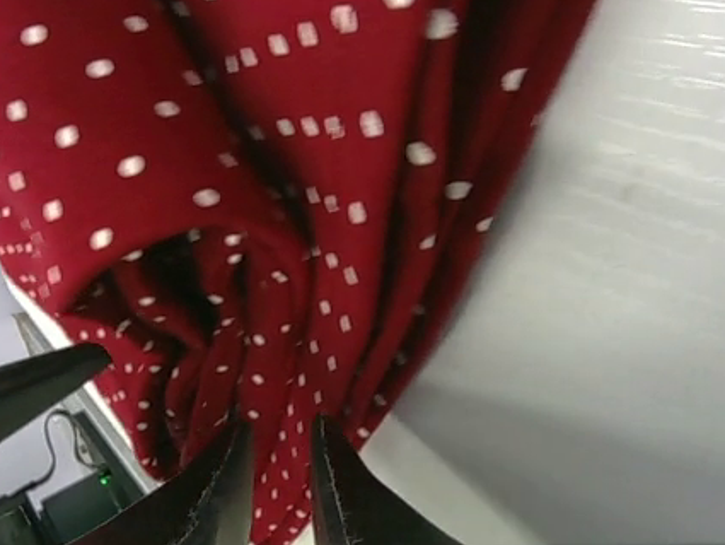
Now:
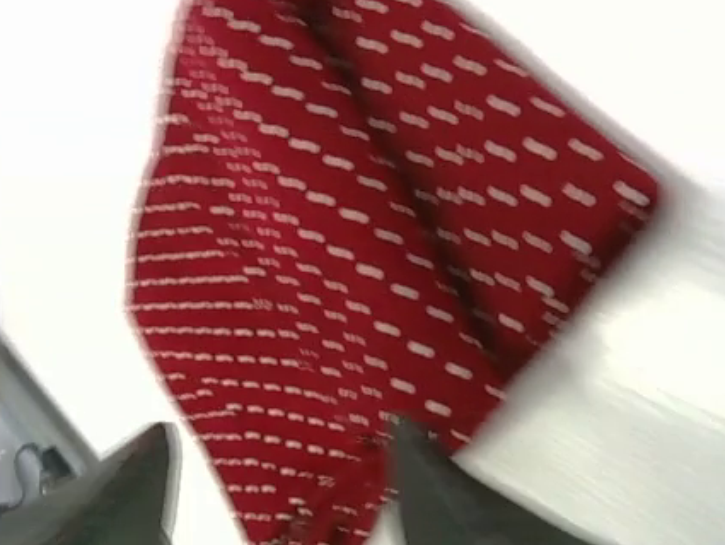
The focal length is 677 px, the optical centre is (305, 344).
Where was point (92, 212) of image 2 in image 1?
hidden
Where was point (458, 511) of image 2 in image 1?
on the gripper
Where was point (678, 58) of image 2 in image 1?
out of view
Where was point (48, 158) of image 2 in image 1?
out of view
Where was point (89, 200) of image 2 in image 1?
hidden
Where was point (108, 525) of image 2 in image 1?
on the gripper
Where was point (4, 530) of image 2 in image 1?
on the gripper
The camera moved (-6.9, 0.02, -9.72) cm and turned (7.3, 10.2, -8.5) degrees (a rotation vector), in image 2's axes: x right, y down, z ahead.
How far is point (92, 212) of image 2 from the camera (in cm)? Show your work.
Match in image 1: hidden, so can't triangulate
Estimated depth ≈ 45.2 cm
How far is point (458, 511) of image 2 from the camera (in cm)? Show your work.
Match in image 1: it moves with the camera, so can't triangulate
Estimated depth ≈ 9.1 cm
